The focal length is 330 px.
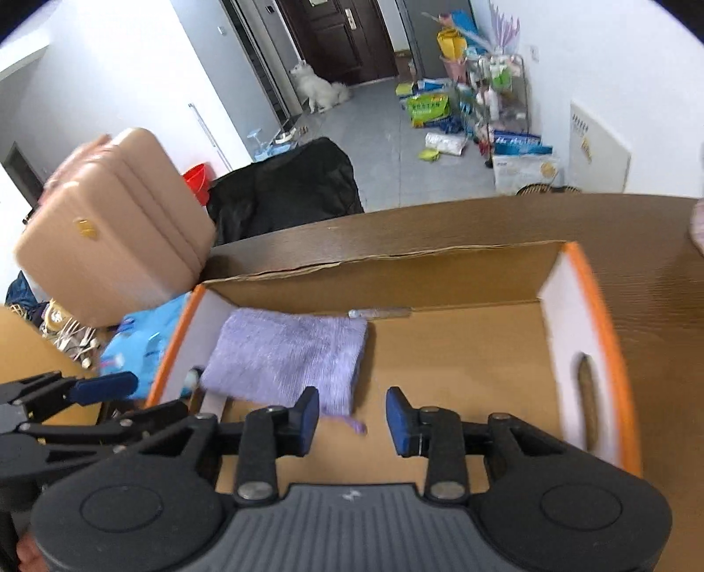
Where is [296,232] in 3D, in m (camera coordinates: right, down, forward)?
(-0.074, -0.110, 0.413)

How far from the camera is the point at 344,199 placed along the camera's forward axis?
3.073 feet

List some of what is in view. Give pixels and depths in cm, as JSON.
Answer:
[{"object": "box", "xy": [612, 343], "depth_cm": 14.4}]

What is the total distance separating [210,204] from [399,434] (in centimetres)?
106.4

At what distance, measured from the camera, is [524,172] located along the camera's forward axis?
44.44 inches

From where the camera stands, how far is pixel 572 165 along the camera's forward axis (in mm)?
951

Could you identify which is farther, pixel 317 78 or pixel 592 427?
pixel 317 78

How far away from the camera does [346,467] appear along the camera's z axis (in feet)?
0.726

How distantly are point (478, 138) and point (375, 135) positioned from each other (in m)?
0.906

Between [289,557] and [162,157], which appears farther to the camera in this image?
[162,157]

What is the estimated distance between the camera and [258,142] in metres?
2.383

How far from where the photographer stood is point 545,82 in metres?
0.951

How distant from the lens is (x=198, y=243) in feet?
1.269

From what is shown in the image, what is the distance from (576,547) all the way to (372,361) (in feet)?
0.764

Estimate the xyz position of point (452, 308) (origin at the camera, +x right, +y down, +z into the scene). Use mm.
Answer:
(84, -8, 271)

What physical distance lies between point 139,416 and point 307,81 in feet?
12.354

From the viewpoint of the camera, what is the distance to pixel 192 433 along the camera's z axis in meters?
0.080

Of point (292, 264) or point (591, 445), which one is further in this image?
point (292, 264)
